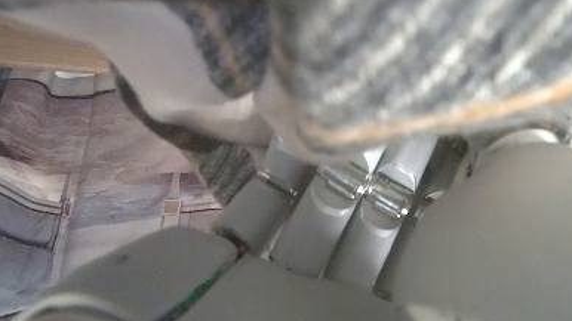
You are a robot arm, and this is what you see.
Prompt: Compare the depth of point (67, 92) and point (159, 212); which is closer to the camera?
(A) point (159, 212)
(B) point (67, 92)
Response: A

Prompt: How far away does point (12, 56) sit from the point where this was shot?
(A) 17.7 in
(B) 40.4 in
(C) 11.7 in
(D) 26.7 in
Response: D

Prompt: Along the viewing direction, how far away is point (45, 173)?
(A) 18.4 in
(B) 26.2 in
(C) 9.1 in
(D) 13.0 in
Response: B

